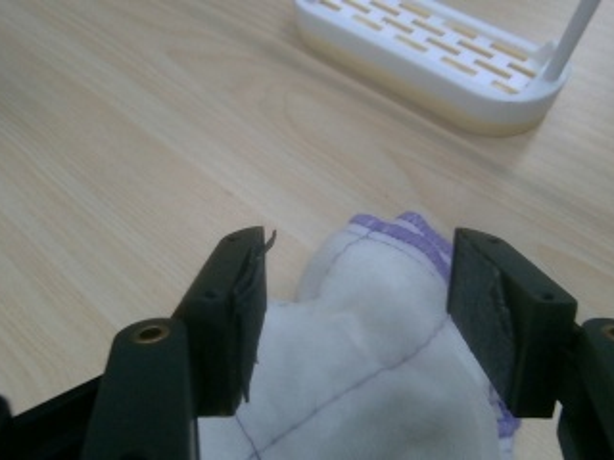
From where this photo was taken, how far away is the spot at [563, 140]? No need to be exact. 0.21 m.
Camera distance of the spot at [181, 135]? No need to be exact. 0.23 m.
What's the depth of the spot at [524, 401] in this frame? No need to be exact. 0.07 m.
